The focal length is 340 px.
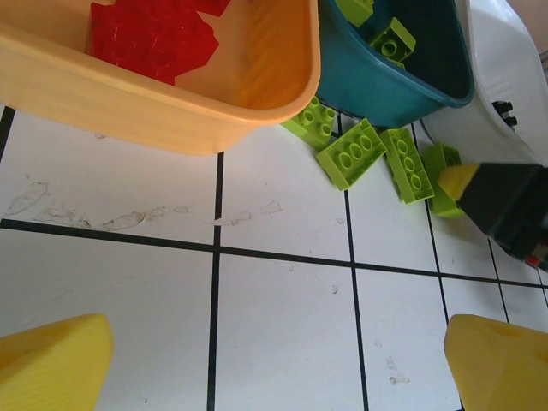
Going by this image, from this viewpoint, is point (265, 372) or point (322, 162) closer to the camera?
point (265, 372)

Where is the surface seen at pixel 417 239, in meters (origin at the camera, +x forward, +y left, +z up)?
(0.279, -0.120, -0.026)

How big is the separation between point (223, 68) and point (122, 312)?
0.154 meters

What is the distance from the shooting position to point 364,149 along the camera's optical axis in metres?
0.255

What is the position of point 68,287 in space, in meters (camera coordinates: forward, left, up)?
(0.139, 0.084, -0.033)

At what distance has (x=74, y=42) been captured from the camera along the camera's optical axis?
0.167 metres

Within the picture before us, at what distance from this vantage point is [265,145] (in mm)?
219

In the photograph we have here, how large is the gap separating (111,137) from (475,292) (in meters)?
0.317

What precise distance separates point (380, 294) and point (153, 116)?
187 millimetres

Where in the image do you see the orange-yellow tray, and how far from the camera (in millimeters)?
[170, 111], 129 millimeters

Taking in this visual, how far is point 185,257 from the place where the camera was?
169mm

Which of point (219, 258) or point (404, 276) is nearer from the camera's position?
point (219, 258)

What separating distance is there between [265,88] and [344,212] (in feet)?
0.335

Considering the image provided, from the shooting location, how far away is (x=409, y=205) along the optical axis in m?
0.287

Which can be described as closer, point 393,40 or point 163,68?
point 163,68

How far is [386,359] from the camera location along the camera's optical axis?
0.221m

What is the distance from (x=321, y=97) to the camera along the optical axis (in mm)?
248

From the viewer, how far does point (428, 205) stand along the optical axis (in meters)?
0.303
